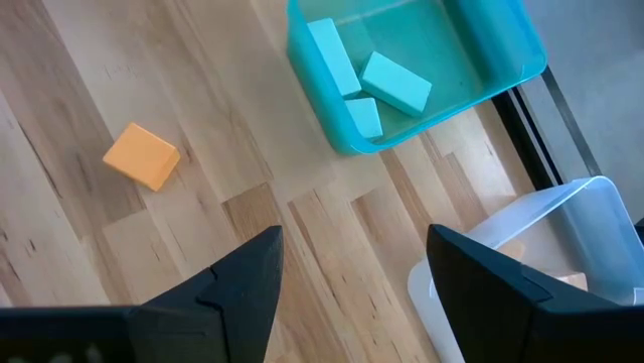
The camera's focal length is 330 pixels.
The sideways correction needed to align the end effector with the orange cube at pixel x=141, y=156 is 12.5 centimeters to the left.
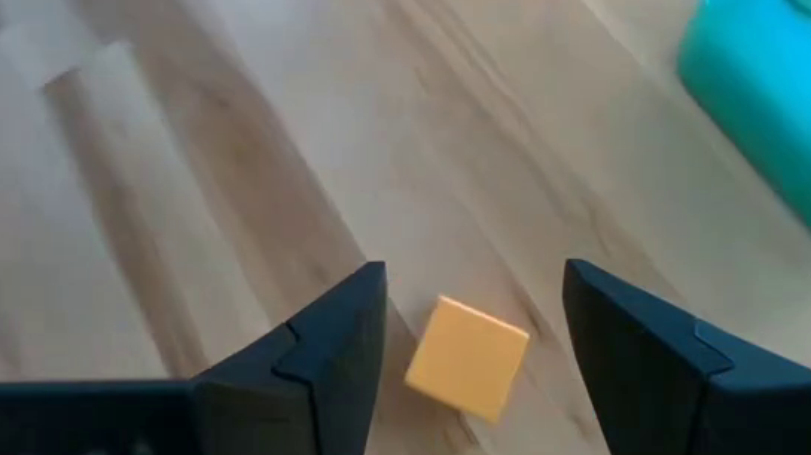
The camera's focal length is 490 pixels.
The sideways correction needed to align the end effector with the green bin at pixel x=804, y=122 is 10.3 centimeters to the right.
